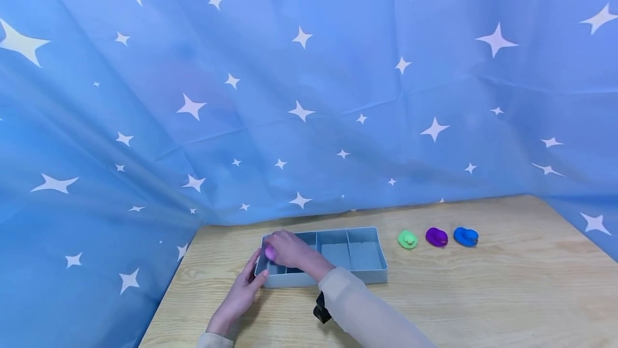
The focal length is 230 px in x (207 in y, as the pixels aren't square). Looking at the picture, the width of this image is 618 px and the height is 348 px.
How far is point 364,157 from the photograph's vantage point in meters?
0.571

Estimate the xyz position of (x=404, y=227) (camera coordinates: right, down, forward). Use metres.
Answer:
(0.271, 0.158, 0.606)

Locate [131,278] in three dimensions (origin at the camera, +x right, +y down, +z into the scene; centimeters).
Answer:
(-38.3, 25.9, 50.9)

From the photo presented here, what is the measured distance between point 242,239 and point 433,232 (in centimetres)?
51.6

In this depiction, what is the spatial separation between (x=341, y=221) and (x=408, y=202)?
0.200m

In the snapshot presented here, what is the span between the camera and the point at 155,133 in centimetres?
49.9

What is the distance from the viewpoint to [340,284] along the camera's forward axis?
1.255 feet

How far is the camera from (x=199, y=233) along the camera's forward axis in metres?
0.729

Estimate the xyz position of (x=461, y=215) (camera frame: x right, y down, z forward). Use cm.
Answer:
(42.6, 12.2, 61.1)

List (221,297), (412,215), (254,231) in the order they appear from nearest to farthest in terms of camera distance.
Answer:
1. (221,297)
2. (412,215)
3. (254,231)

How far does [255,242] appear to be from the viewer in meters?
0.662

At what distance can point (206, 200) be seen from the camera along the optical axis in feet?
1.972

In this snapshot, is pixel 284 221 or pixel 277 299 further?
pixel 284 221

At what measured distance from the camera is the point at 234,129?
527mm

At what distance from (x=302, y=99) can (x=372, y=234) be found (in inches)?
15.98

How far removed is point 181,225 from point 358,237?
0.505 m

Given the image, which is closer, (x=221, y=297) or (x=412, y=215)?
(x=221, y=297)

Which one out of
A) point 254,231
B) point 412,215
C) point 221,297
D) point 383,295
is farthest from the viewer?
point 254,231

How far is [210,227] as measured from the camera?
743 mm

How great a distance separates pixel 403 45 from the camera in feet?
1.342

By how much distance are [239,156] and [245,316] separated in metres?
0.401

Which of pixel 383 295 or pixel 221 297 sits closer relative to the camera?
pixel 383 295

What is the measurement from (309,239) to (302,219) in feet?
0.507
